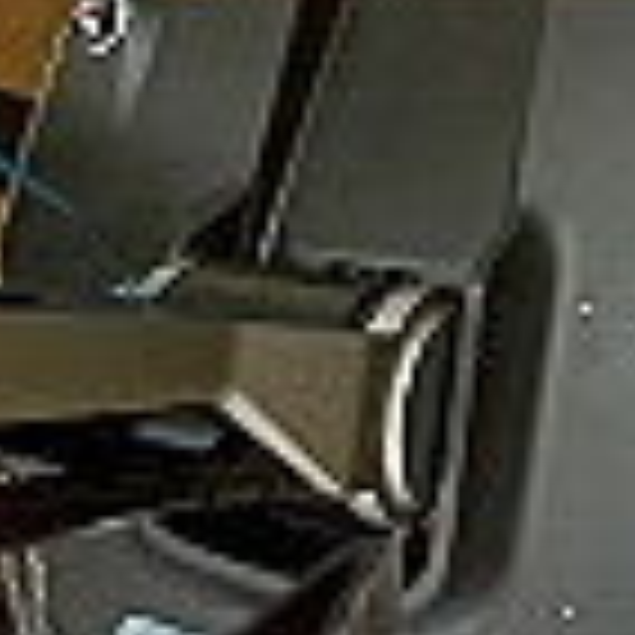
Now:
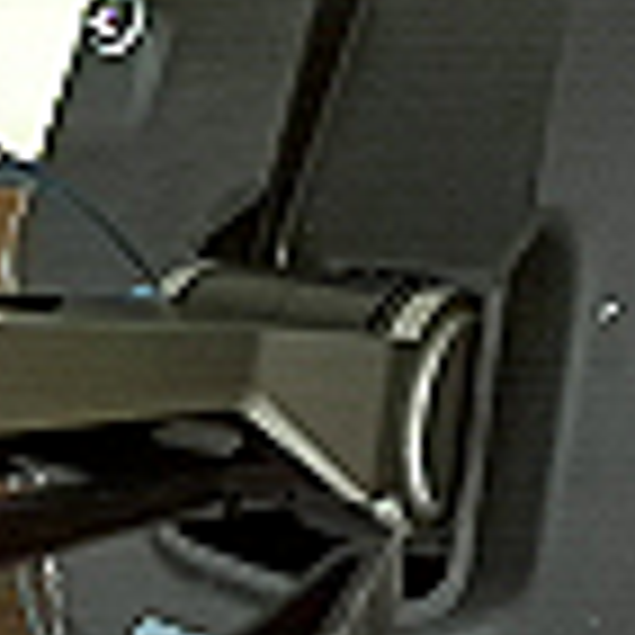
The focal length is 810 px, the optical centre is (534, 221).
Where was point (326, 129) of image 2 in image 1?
[309, 128]
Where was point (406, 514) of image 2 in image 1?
[381, 503]
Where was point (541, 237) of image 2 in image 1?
[522, 233]
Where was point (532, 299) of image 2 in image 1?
[513, 292]
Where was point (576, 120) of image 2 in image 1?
[556, 119]
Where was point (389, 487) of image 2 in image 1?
[366, 479]
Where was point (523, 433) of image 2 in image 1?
[503, 428]
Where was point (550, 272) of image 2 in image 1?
[531, 266]
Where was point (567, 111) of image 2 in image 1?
[547, 110]
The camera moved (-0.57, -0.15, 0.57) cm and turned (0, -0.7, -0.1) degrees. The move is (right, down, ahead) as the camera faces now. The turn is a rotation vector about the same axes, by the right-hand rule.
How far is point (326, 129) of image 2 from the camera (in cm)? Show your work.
Match in image 1: (309, 128)
Lens distortion: small
Corrected for the turn = (309, 128) rotated by (0, 0.7, 0.1) degrees = (320, 128)
Shift in x = 320 − 326 = -6 px, too small to triangulate
Depth ≈ 57.6 cm
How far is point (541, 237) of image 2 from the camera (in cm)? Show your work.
Match in image 1: (522, 233)
Lens distortion: small
Corrected for the turn = (522, 233) rotated by (0, 0.7, 0.1) degrees = (532, 233)
Shift in x = 532 − 541 = -9 px, too small to triangulate
Depth ≈ 46.0 cm
